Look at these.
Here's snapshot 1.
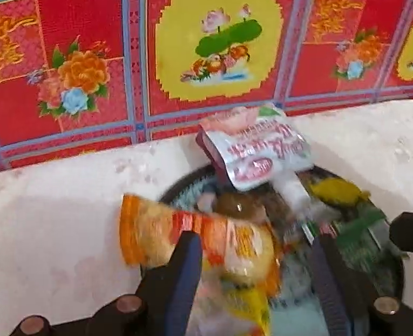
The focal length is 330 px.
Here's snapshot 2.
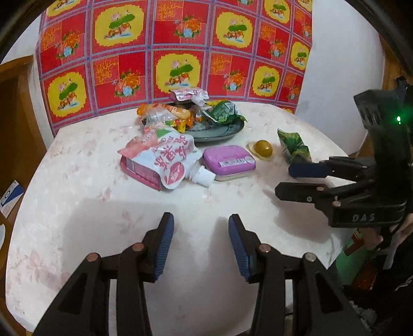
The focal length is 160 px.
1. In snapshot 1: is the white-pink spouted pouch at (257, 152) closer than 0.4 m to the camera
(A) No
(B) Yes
B
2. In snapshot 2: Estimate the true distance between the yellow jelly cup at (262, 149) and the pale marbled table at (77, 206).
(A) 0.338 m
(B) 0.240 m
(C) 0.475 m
B
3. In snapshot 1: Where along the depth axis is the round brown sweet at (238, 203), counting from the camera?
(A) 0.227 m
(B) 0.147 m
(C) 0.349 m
A
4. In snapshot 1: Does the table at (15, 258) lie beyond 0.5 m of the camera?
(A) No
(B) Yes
A
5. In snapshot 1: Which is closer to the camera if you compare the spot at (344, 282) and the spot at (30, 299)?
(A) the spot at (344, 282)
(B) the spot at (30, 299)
A
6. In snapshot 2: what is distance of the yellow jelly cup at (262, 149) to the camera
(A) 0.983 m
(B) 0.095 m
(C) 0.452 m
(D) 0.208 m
D
